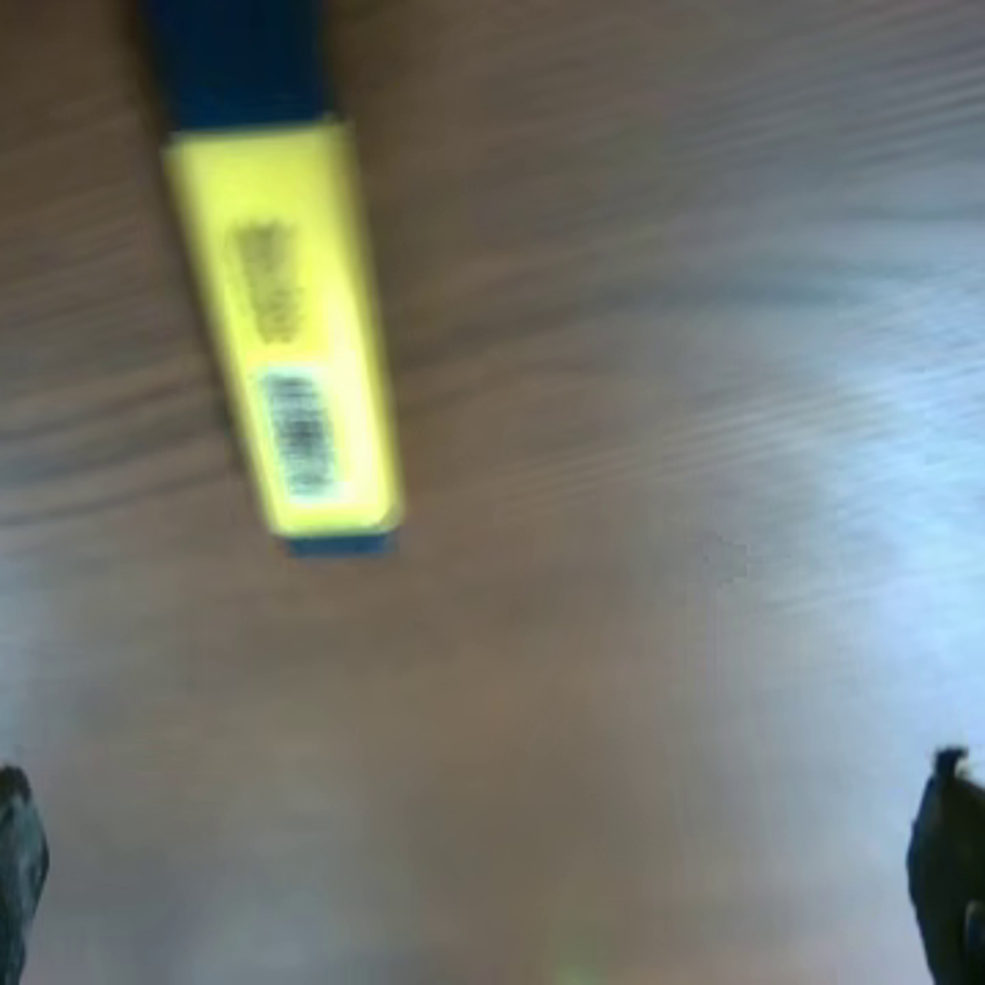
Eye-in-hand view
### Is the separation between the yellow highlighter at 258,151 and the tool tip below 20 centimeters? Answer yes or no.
yes

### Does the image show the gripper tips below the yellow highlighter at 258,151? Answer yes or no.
yes

